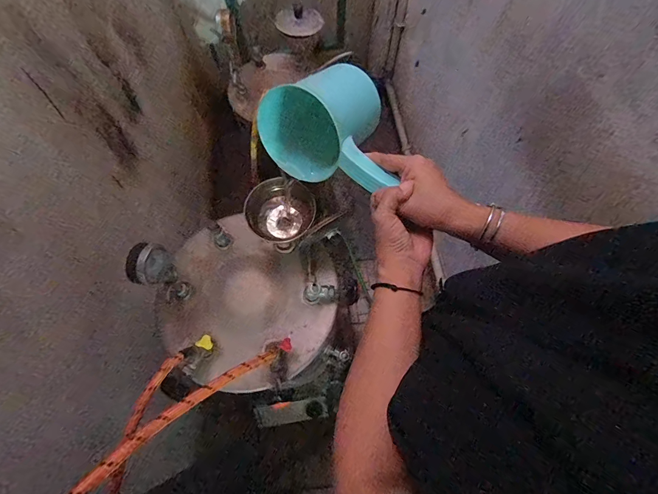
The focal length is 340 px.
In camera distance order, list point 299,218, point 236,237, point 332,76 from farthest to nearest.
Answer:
point 236,237, point 299,218, point 332,76

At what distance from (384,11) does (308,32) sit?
0.686 metres

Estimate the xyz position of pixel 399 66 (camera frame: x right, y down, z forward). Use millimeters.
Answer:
(295, -758, 1440)

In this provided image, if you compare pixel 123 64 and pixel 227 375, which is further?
pixel 123 64

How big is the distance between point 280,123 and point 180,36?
43.61 inches

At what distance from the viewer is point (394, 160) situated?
0.398 m

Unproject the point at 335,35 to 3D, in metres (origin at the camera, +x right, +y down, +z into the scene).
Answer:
(0.028, -0.838, 1.360)

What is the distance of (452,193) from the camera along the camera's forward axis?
1.207ft

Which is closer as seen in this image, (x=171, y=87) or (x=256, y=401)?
(x=256, y=401)

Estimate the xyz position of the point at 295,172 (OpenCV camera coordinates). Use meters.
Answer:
(-0.049, -0.111, 0.510)

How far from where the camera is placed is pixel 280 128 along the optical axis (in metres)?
0.469

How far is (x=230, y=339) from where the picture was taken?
608mm

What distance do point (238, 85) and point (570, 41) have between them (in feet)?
2.273

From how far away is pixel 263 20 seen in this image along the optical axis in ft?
4.058

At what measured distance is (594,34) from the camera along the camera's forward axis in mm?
508

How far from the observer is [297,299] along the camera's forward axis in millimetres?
640

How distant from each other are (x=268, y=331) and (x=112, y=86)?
2.132ft

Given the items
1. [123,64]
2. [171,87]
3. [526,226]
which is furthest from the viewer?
[171,87]

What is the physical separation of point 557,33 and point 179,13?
1.209 metres

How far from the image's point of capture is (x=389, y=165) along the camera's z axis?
403 millimetres

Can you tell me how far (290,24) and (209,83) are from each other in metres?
0.696

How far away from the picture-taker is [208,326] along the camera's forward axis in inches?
24.30
